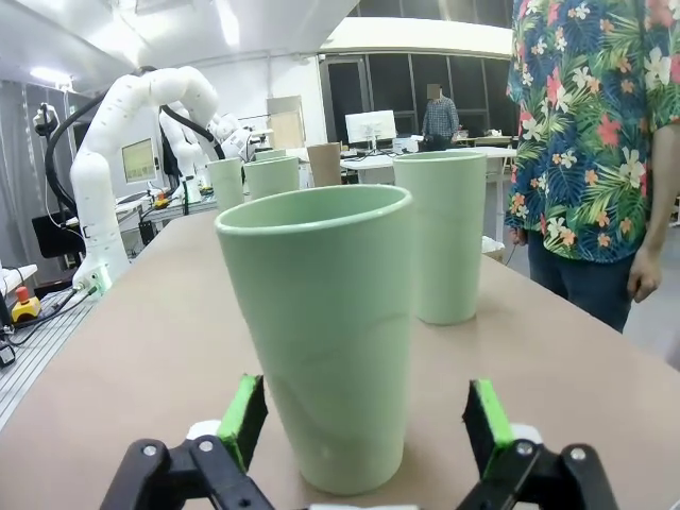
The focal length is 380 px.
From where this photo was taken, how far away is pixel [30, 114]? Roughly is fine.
About 344 centimetres
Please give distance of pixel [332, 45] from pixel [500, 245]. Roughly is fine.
About 439 centimetres
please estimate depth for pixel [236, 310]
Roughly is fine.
About 46 centimetres
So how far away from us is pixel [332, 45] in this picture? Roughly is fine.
About 514 centimetres
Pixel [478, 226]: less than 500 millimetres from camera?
Yes
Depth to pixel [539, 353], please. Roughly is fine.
About 30 centimetres
